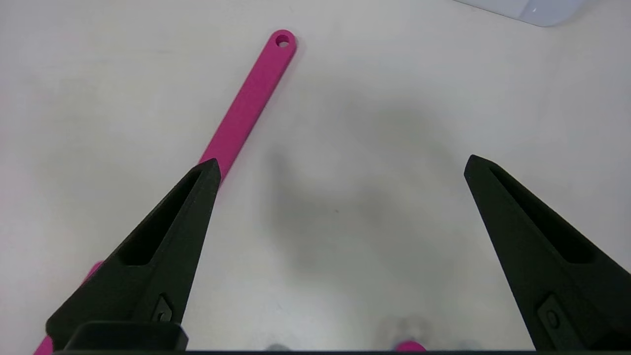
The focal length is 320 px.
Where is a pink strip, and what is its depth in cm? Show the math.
Location: (279, 50)
Edges: (236, 95), (262, 109)
Span in the image = sqrt((262 - 236)^2 + (109 - 95)^2) = 30 px
Physical span ≈ 1.9 cm
Distance = focal length * physical span / span in the image = 320 * 1.9 / 30 = 20.3 cm
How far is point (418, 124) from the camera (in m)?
0.206
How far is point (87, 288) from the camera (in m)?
0.071
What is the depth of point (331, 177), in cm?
20.2
